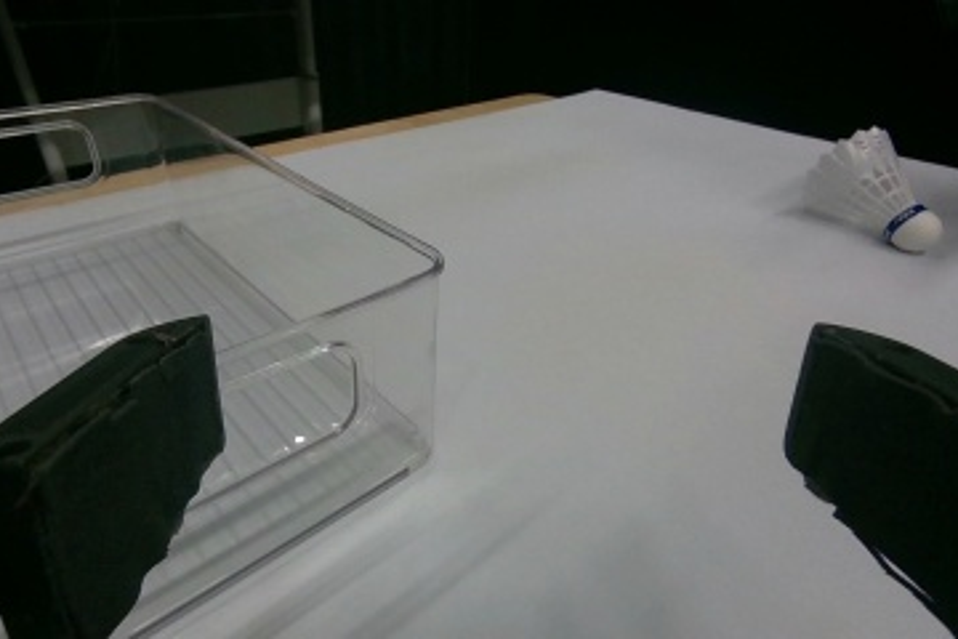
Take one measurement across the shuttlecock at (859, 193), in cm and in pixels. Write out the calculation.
Actual size: about 7.2 cm
Opposite edges: (833, 150), (892, 245)
Apparent size = sqrt((892 - 833)^2 + (245 - 150)^2) = 112 px
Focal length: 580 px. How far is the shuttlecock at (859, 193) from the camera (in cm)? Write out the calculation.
Depth = focal length * actual size / apparent size = 580 * 7.2 / 112 = 37.3 cm
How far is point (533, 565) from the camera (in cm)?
17.3
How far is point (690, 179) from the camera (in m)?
0.46
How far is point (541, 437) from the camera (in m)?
0.22
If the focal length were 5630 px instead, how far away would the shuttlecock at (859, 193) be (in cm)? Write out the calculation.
Depth = focal length * actual size / apparent size = 5630 * 7.2 / 112 = 361.9 cm
